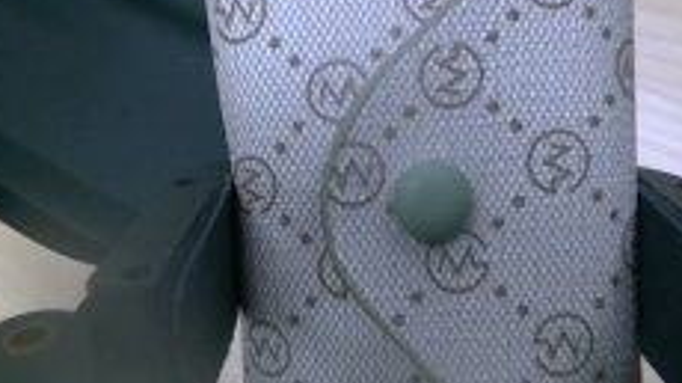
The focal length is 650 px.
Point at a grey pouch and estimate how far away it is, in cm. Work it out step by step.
Pixel: (431, 215)
Endpoints: (240, 201), (634, 187)
Apparent size = sqrt((634 - 240)^2 + (201 - 187)^2) = 394 px
Actual size: about 5.2 cm
Depth = focal length * actual size / apparent size = 650 * 5.2 / 394 = 8.6 cm
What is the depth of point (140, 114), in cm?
24.5
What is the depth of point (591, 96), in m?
0.080
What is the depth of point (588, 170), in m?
0.081
